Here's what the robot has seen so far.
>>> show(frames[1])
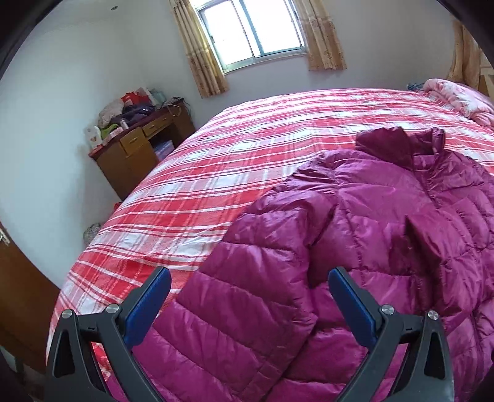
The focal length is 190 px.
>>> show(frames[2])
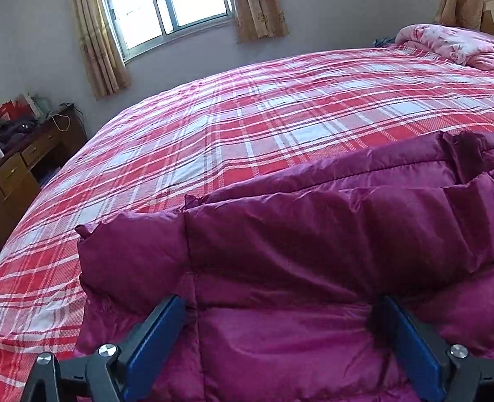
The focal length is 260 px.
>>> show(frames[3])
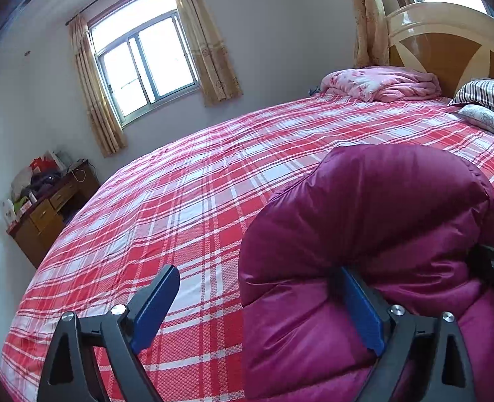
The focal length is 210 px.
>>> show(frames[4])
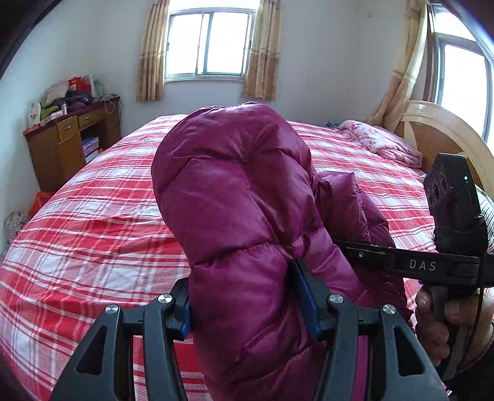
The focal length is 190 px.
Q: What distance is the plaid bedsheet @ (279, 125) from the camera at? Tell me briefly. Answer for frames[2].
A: It's about 35.0cm away.
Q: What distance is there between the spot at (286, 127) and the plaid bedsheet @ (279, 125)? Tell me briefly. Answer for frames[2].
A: ~1.3cm
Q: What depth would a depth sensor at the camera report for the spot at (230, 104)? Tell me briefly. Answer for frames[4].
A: Close to 188.2cm.
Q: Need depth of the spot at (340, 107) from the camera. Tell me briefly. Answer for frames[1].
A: That's 57.9cm.
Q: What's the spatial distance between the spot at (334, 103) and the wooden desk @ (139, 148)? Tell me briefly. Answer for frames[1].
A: About 152.7cm.
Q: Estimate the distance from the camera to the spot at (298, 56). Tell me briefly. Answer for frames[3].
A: Its depth is about 160.5cm.
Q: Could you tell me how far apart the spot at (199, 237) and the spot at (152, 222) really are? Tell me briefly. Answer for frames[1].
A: Just about 13.6cm.
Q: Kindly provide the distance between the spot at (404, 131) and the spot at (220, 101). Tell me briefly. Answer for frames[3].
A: roughly 166.4cm
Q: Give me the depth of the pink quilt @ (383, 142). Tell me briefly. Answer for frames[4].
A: It's about 89.1cm away.
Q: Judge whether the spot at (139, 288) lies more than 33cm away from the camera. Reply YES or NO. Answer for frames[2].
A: NO
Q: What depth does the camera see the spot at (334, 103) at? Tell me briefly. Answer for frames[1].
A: Its depth is about 63.4cm.
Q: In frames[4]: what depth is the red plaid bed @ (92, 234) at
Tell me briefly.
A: That's 24.2cm.
